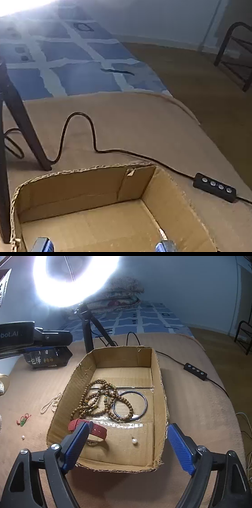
> How far into the scene is the surface at column 245, row 234, counting from the camera? Give it in cm. Answer in JSON.
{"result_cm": 34.5}
> Looking at this photo, is the surface at column 3, row 32 farther from the camera than the surface at column 106, row 219? Answer in JSON.
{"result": true}
> Which of the surface at column 35, row 233 or the surface at column 138, row 217 is the shorter distance from the camera? Answer in JSON.
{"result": "surface at column 35, row 233"}
> Distance between the surface at column 3, row 32 and the surface at column 138, row 217 please
Give it in cm. Answer in JSON.
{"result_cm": 65.6}
> What's the depth of the surface at column 151, row 36 in this frame? Give it in cm. Answer in JSON.
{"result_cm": 184.9}
